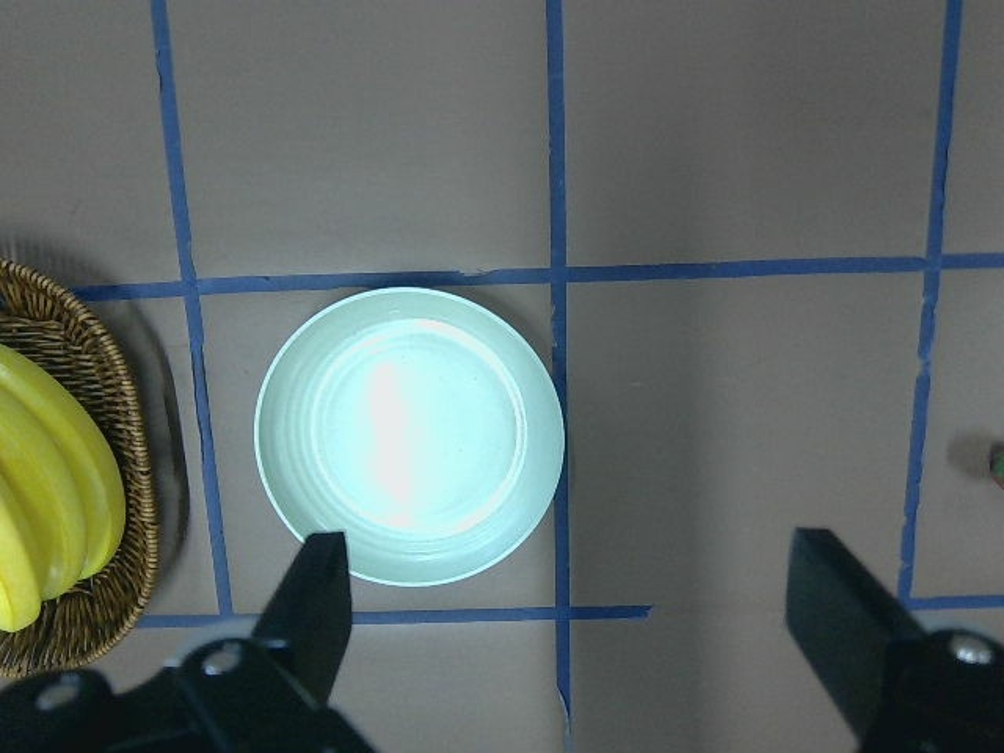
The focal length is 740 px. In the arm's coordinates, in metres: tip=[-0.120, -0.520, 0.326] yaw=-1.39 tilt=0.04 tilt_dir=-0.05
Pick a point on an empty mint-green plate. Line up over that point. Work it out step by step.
Empty mint-green plate: pixel (411, 435)
Spot straight below the gripper: (539, 349)
Error right in the image ≈ -0.085 m
Error up in the image ≈ -0.055 m
Image right, in the arm's axes = (cos(yaw), sin(yaw)) = (cos(-1.39), sin(-1.39)) = (0.180, -0.984)
Image up, in the arm's axes = (-sin(yaw), cos(yaw)) = (0.984, 0.180)
Move = error right * image right + error up * image up = -0.085 * (0.180, -0.984) + (-0.055) * (0.984, 0.180) = (-0.069, 0.074) m
Target = tip + move = (-0.120, -0.520) + (-0.069, 0.074) = (-0.189, -0.446) m
Length of the move = sqrt((-0.069)^2 + 0.074^2) = 0.101 m
Lined up before moving (within 0.02 m)? 0.101 >= 0.02, so no
